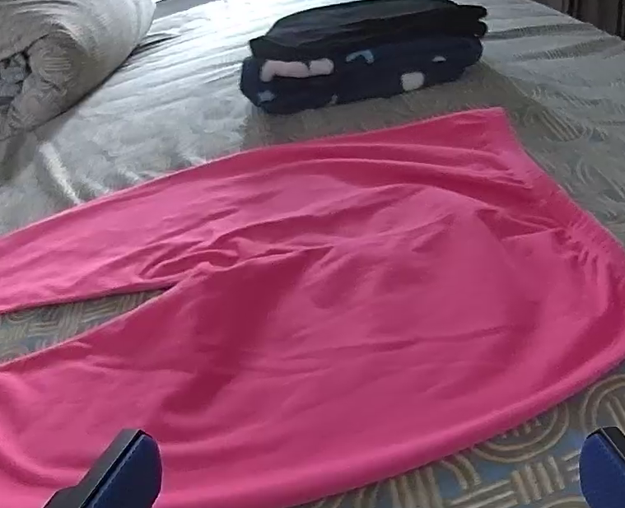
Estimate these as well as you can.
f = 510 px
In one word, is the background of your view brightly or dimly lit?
Dimly
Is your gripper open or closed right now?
It's open
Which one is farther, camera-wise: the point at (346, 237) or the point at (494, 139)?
The point at (494, 139), I'd say.
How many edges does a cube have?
Twelve edges
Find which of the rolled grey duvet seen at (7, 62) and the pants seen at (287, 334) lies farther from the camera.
The rolled grey duvet, by depth.
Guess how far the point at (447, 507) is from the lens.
It's 22.5 centimeters away.
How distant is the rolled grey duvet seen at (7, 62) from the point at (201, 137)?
I get 55.5 centimeters.
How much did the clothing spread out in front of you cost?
Can't tell from a photo
